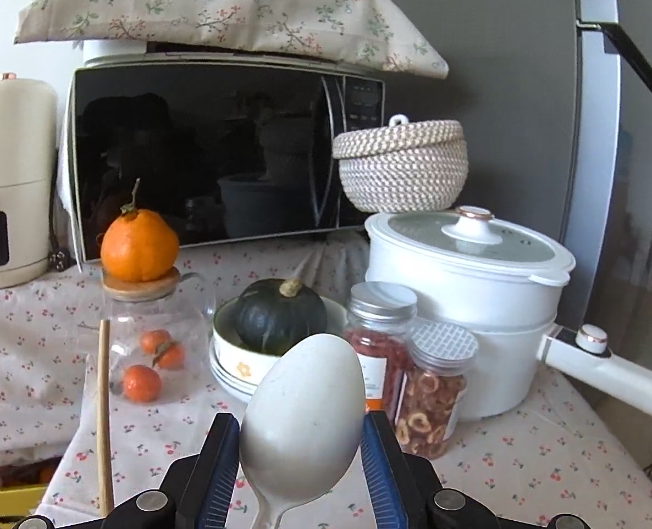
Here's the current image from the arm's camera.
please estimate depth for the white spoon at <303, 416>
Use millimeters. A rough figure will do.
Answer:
~92 millimeters.
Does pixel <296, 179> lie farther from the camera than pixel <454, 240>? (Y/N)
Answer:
Y.
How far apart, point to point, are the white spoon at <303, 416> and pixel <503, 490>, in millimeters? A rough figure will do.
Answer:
~318 millimeters.
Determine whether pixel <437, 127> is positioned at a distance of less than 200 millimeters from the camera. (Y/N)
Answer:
N.
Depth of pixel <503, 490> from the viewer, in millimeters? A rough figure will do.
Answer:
~306 millimeters.
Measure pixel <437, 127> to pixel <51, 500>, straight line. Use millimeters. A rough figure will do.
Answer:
~536 millimeters.
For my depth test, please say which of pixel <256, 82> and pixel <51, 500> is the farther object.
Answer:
Pixel <256, 82>.
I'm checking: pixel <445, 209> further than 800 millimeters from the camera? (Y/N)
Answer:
N.
